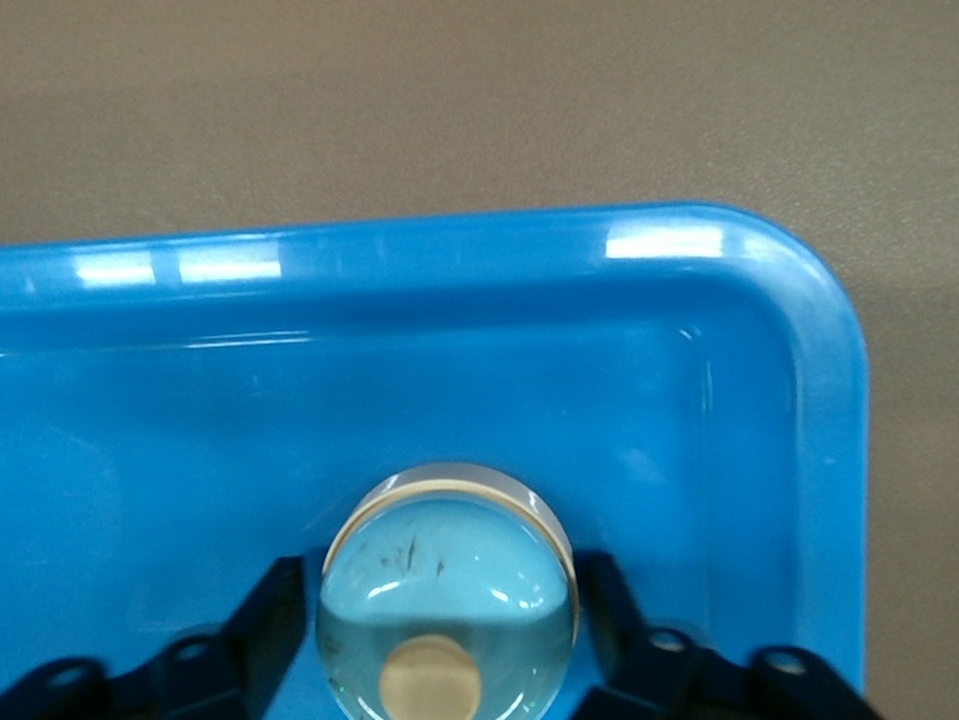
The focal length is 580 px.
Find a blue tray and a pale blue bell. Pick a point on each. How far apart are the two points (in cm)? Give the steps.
Blue tray: at (749, 375), depth ≈ 12.6 cm
Pale blue bell: at (447, 600), depth ≈ 11.6 cm
Gap across the image ≈ 8.0 cm
Depth gap = 12.6 - 11.6 = 1.0 cm
Distance = sqrt(gap across the image^2 + depth gap^2) = sqrt(8.0^2 + 1.0^2) = 8.1 cm
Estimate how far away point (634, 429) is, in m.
0.146
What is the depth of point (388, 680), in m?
0.110
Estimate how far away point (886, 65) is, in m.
0.135
